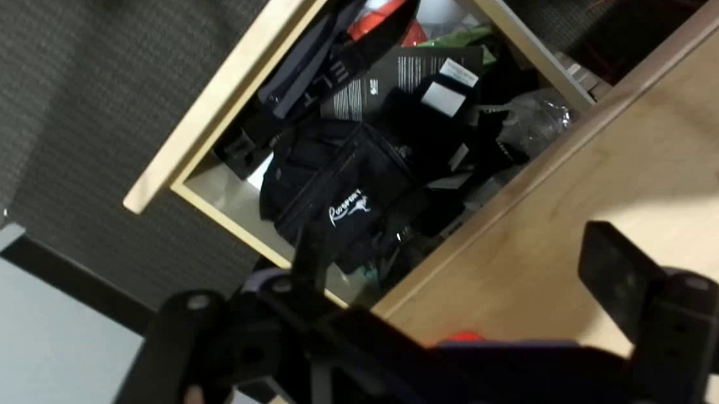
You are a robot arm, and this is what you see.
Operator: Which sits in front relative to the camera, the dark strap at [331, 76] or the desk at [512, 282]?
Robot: the desk
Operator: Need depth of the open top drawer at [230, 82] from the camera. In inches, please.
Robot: 15.4 inches
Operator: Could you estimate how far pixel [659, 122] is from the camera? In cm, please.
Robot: 28.3 centimeters
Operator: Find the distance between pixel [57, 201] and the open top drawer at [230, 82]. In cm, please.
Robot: 110.0 centimeters
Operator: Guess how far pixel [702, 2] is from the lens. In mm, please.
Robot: 970 millimeters
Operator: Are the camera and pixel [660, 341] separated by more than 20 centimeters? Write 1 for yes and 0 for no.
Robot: 0
